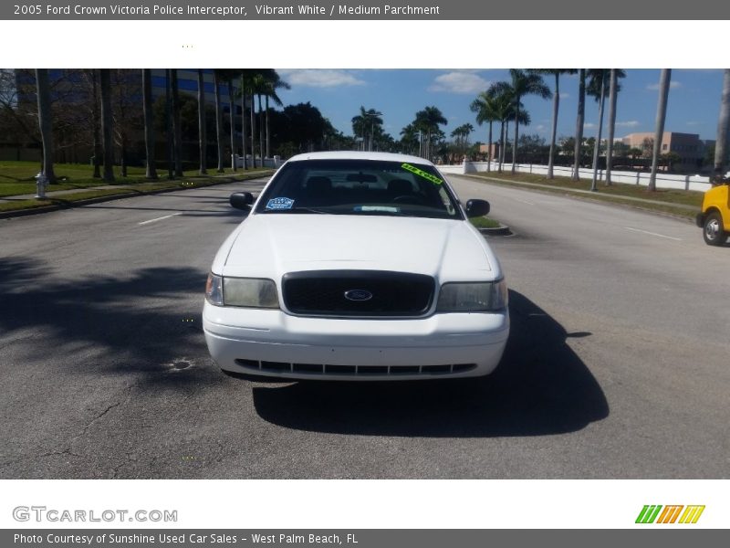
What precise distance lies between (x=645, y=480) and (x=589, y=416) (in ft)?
2.67

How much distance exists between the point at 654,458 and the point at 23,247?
11059 millimetres

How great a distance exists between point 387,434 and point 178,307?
377 cm

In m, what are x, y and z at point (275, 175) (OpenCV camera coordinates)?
(-0.83, -0.91, 6.11)

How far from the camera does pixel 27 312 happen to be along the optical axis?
672cm

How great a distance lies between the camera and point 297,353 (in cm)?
388

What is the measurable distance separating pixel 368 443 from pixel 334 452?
9.0 inches

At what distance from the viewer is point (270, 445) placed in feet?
12.5

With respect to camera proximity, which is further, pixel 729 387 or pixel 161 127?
pixel 161 127

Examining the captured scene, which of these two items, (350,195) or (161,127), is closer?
(350,195)

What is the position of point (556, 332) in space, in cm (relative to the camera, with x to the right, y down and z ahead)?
(183, 56, 632)

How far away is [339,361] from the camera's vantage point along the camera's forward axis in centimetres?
387

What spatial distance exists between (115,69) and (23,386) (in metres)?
36.7

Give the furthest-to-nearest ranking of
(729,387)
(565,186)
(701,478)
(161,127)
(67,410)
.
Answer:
(161,127)
(565,186)
(729,387)
(67,410)
(701,478)

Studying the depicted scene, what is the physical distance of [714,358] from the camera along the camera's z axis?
5750 millimetres

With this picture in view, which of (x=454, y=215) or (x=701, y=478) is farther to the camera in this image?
(x=454, y=215)

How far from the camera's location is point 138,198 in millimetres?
24844

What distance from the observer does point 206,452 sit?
3.70 meters

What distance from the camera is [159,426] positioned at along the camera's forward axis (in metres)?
4.02

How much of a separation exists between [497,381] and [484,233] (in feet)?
34.0

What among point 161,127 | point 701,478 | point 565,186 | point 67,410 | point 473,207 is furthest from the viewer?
point 161,127

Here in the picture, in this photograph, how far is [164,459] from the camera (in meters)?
3.60

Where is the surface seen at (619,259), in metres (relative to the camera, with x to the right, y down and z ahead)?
(4.47, -0.25, 11.61)
